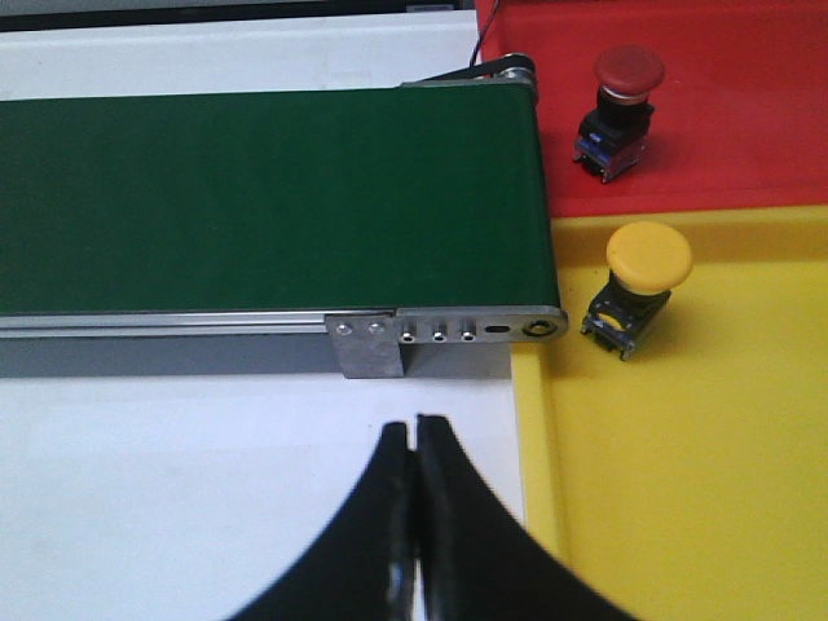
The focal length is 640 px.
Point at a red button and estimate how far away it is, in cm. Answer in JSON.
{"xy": [630, 70], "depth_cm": 36.0}
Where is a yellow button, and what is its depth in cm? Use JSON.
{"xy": [648, 252], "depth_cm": 29.5}
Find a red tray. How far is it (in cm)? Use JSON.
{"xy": [740, 119], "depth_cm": 44.0}
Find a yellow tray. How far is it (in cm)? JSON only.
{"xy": [677, 459], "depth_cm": 32.0}
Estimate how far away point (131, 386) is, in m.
0.362
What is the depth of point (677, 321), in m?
0.361
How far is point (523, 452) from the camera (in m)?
0.298
